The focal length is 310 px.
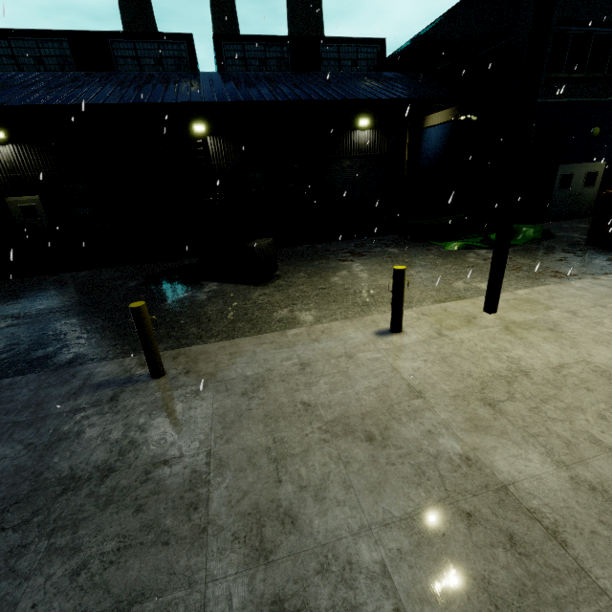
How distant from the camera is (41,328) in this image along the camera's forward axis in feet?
23.2

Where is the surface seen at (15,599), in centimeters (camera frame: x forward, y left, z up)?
(221, 210, -212)

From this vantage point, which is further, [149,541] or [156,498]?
[156,498]

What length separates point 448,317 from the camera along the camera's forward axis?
5891 millimetres

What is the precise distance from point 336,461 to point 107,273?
11.6m

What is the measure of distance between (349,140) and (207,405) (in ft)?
62.1

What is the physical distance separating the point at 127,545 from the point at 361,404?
8.64ft

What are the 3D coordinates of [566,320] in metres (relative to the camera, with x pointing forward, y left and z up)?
(5.48, -4.66, -0.27)

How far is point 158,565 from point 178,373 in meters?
2.72

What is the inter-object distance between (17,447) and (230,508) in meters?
2.82

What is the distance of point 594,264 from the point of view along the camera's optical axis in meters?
8.72

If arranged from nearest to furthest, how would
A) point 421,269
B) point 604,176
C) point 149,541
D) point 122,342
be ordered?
1. point 149,541
2. point 122,342
3. point 421,269
4. point 604,176

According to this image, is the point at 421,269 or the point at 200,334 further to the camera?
the point at 421,269

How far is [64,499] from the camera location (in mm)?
2904

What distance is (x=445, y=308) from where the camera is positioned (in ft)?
20.7

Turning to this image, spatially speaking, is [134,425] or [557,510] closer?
[557,510]

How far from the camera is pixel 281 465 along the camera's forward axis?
3098 mm

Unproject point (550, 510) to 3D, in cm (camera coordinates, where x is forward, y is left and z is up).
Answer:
(253, -202, -169)

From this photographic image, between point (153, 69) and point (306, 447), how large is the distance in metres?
22.6

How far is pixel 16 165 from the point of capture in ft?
50.0

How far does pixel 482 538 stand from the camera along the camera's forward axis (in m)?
2.37

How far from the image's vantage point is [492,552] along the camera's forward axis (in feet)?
7.48

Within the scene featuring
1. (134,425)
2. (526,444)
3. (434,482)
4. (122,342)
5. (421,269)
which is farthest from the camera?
(421,269)
